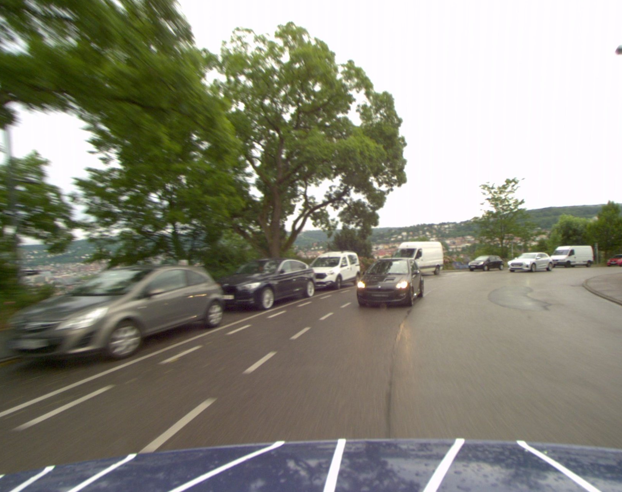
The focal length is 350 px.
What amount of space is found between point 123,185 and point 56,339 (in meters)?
11.5

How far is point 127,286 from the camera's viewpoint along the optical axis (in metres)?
7.87

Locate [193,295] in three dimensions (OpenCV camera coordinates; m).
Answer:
(-2.42, 1.06, 7.58)

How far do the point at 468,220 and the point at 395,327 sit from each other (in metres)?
41.0

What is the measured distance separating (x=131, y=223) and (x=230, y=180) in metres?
5.15

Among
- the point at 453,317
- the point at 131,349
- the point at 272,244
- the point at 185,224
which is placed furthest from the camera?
the point at 272,244

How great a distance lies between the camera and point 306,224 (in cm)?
2345

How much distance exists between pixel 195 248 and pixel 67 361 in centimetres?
1076

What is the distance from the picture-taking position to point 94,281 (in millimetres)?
7000

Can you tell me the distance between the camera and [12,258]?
10.3 m

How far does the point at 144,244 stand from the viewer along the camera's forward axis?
15.6 meters

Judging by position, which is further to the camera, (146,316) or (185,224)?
(185,224)

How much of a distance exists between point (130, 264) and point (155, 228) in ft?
7.02

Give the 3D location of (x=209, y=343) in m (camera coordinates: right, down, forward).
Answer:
(-2.01, 1.98, 7.20)

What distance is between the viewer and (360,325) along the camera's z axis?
26.1 ft

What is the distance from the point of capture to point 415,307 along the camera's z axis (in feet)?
33.0

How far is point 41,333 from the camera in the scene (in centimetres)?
521

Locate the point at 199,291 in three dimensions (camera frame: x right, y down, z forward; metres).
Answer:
(-2.37, 1.00, 7.81)

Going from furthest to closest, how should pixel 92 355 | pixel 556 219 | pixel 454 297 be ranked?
pixel 556 219, pixel 454 297, pixel 92 355

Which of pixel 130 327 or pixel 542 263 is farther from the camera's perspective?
pixel 542 263

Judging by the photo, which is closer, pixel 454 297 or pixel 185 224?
pixel 454 297

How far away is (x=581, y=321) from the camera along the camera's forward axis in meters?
7.51

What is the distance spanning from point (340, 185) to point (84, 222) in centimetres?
1490
